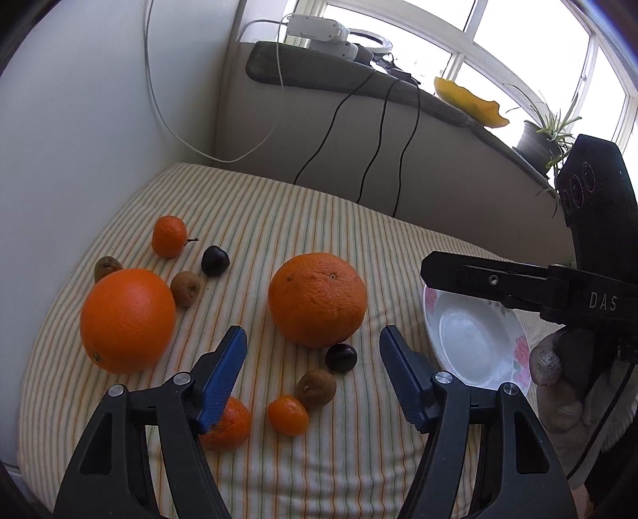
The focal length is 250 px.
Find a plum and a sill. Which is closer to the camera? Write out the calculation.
Plum: pixel (341, 358), depth ≈ 17.1 cm
Sill: pixel (339, 68), depth ≈ 31.8 cm
Depths: 17.1 < 31.8
Answer: plum
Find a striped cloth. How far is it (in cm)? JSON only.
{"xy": [279, 224], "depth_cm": 26.7}
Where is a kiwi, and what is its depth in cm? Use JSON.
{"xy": [316, 388], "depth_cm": 14.2}
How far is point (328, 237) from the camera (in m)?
0.273
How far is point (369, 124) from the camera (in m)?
0.377
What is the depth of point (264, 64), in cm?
31.4
